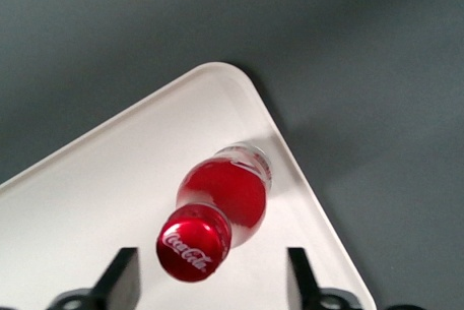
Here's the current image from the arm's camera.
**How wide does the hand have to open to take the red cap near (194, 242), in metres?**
0.032 m

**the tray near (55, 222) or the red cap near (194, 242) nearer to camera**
The red cap

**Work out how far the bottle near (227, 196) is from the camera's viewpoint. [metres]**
0.210 m

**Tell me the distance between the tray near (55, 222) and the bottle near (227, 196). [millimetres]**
211 mm

